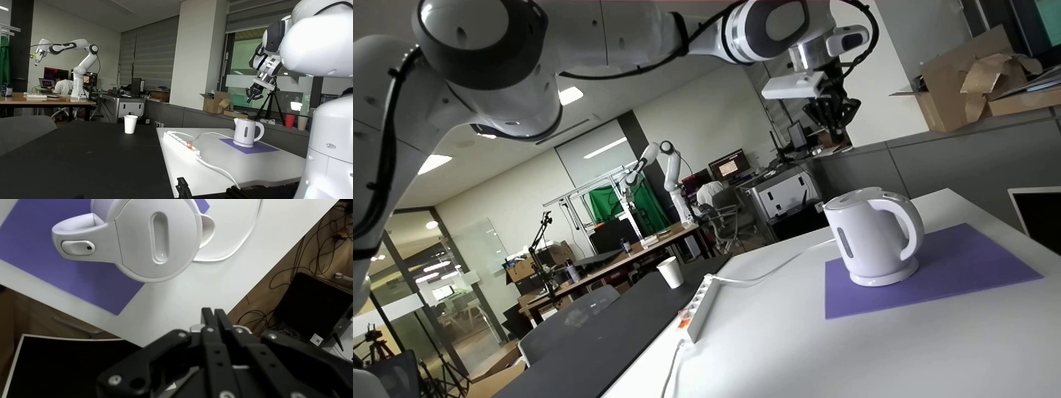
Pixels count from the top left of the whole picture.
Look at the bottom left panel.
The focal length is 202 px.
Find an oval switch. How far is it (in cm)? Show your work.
Position in the image: (78, 247)
Endpoints: (62, 247), (95, 247)
Span in pixels = 95 - 62 = 33 px
Real span ≈ 3.9 cm
Depth = focal length × real span / span in pixels = 202 × 3.9 / 33 = 23.9 cm
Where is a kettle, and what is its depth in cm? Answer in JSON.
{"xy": [176, 240], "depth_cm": 24.9}
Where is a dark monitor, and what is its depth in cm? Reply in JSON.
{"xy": [63, 367], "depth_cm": 103.0}
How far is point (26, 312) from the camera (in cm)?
110.0
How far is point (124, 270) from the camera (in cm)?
24.9
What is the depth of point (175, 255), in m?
0.260
